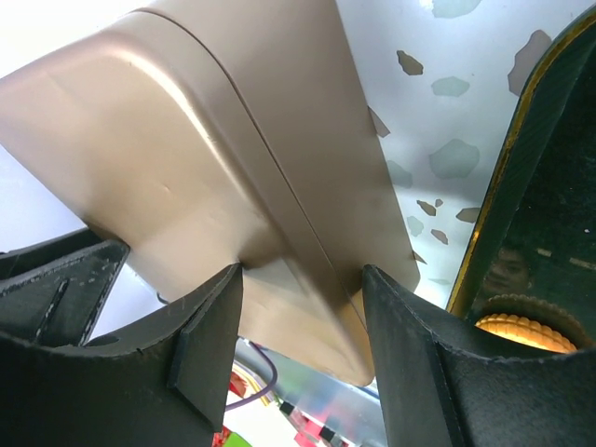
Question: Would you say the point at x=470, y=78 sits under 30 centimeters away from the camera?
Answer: Yep

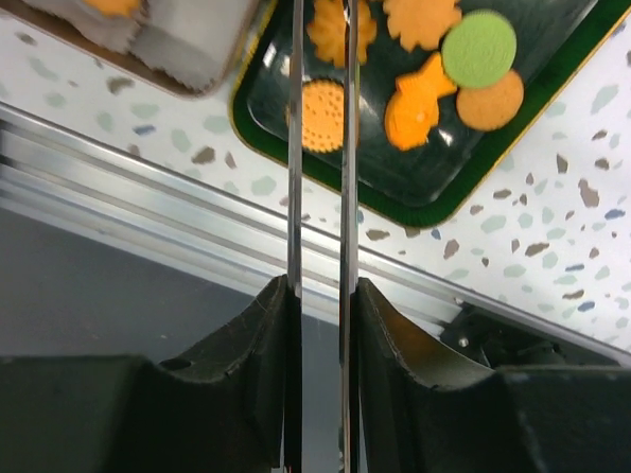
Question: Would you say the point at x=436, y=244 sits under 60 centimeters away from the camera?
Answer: Yep

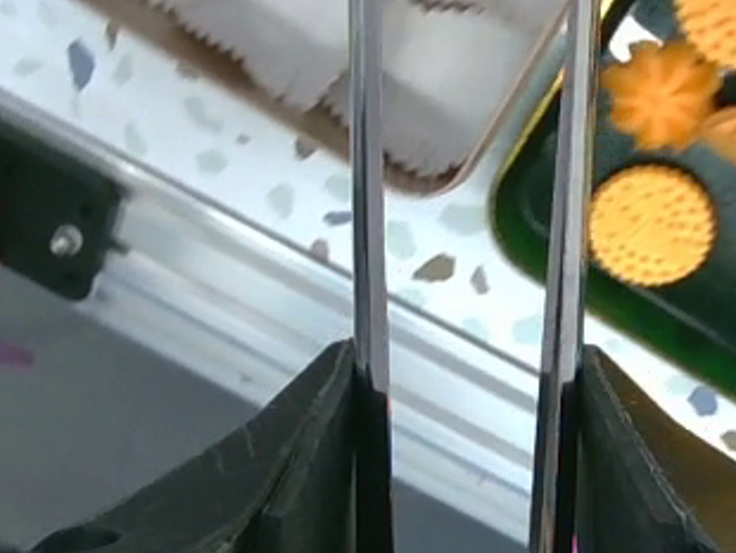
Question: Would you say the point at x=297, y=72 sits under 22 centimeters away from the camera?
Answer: Nope

